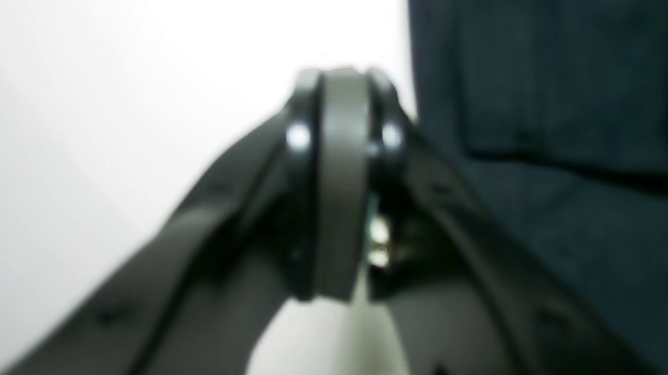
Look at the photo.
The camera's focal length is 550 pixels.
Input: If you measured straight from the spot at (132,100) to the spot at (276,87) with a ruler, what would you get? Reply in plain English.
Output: About 6.0 centimeters, straight-line.
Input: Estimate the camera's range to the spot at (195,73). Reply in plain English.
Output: The depth is 20.3 centimeters.
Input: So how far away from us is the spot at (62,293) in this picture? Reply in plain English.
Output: Looks like 24.0 centimeters.
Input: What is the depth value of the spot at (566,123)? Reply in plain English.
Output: Roughly 17.0 centimeters from the viewpoint.
